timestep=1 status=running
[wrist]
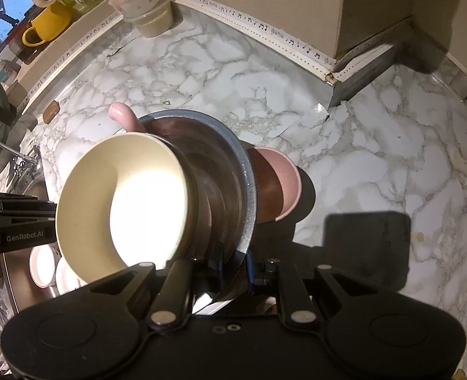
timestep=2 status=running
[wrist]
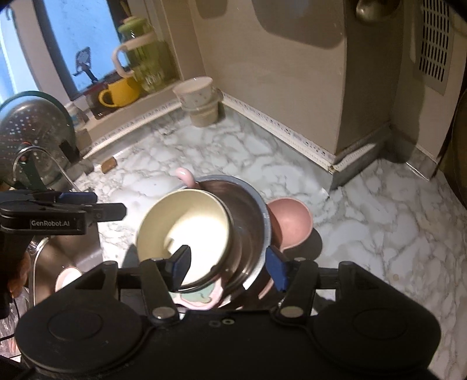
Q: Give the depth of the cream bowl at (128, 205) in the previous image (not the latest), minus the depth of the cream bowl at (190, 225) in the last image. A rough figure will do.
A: -0.11 metres
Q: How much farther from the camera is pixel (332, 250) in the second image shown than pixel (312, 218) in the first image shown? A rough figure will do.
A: 0.06 metres
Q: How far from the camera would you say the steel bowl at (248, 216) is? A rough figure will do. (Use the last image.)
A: 0.26 metres
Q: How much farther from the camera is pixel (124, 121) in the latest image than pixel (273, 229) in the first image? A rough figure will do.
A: 0.32 metres
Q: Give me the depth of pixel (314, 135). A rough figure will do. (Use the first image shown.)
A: 0.28 metres
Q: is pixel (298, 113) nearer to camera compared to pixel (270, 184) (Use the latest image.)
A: yes
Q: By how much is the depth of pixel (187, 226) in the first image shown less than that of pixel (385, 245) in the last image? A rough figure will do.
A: 0.17 metres
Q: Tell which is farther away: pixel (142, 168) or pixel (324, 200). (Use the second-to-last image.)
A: pixel (324, 200)
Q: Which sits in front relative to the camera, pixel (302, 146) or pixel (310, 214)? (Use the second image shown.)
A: pixel (310, 214)
